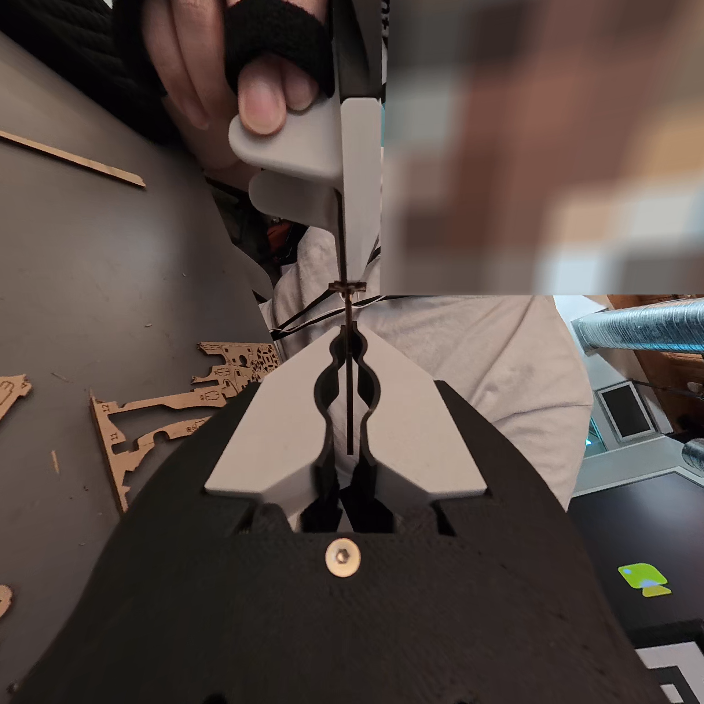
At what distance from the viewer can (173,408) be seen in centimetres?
17.1

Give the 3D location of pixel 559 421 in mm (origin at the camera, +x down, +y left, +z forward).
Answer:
(81, -242, 344)

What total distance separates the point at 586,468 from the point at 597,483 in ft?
1.33

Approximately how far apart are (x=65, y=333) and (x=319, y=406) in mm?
137

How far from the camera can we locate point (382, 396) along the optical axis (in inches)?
3.53

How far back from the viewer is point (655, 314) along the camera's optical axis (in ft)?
8.74

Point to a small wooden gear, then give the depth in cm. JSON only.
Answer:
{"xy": [345, 286], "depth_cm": 13.5}

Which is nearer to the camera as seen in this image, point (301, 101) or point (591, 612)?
point (591, 612)

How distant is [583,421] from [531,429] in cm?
7.0

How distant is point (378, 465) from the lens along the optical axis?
7.0cm

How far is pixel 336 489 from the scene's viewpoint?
31.0cm

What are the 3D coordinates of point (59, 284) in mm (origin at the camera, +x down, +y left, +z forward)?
(-33, 144, 145)

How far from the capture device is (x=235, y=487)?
65mm

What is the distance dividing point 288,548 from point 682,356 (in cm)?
504.7

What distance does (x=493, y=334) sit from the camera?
0.36 meters

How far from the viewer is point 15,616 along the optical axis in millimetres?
93

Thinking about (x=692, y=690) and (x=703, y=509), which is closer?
(x=692, y=690)
